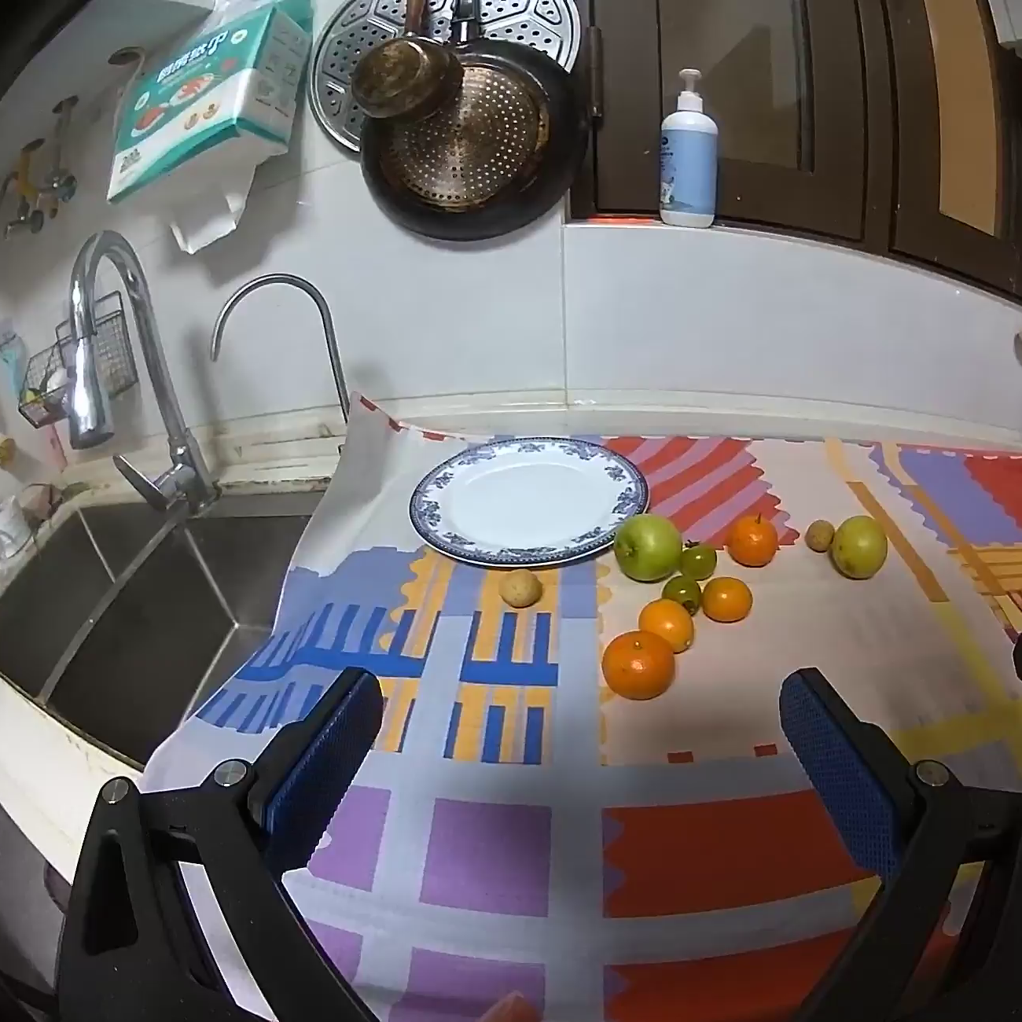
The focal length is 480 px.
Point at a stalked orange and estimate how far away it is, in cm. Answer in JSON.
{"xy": [752, 539], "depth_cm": 35.6}
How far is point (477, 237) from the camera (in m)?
0.410
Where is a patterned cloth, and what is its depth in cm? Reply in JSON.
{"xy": [501, 848], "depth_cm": 20.0}
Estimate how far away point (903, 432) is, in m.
0.516
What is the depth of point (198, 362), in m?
0.480
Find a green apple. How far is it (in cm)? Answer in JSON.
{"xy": [648, 548], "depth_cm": 33.5}
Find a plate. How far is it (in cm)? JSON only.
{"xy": [527, 503], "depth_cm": 44.5}
